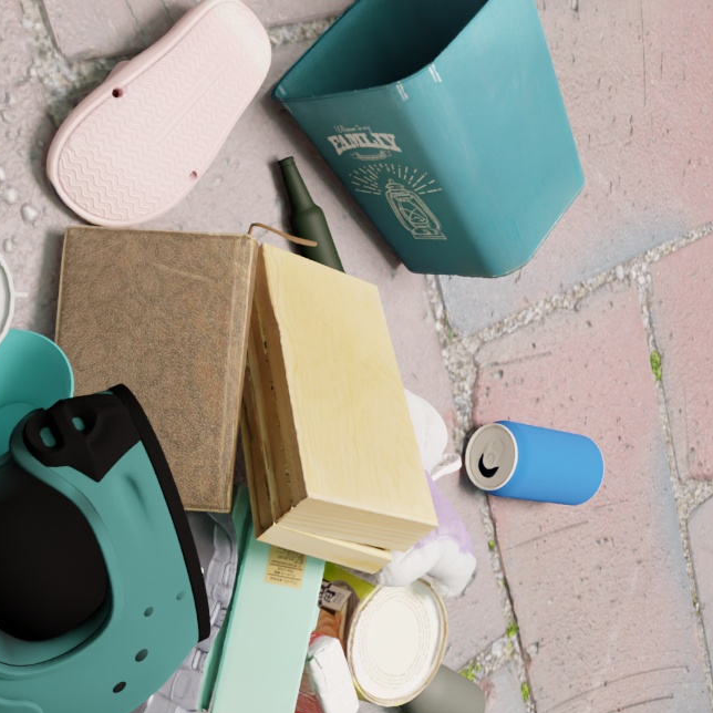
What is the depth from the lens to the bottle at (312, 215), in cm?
90.6
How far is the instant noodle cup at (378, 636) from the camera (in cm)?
93.2
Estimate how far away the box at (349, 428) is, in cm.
81.7
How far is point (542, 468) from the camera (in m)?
1.036
